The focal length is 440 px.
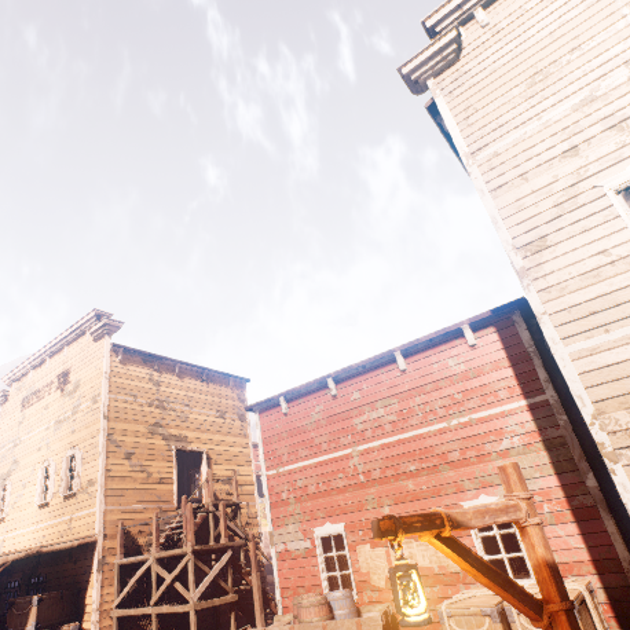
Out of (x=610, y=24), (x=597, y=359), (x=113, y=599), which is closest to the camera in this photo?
(x=597, y=359)

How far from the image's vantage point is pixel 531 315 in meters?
11.1

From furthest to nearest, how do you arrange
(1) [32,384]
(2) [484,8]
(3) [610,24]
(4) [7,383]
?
(4) [7,383], (1) [32,384], (2) [484,8], (3) [610,24]

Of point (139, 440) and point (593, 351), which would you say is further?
point (139, 440)

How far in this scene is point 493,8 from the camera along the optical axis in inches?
380

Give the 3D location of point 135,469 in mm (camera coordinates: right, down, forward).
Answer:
(-6780, 5810, 15742)

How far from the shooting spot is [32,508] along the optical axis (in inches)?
656

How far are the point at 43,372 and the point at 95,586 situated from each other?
10.6 metres

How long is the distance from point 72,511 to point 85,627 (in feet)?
12.4

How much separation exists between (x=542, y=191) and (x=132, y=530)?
51.2 ft

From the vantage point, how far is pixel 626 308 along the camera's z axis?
6.79 meters

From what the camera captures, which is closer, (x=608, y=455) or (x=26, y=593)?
(x=608, y=455)

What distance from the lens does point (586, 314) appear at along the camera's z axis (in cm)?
703

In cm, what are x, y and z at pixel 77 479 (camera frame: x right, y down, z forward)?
(-877, 606, 1522)

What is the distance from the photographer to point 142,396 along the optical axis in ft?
56.7

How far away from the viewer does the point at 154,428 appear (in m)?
17.2

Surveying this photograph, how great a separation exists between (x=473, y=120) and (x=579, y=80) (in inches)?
68.0

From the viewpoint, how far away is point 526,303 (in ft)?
33.9

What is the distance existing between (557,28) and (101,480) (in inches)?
677

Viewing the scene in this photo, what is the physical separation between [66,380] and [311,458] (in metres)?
12.2

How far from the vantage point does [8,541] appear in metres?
17.0

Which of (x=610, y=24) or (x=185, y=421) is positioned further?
(x=185, y=421)

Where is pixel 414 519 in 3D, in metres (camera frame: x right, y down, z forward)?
(0.77, 1.65, 3.63)
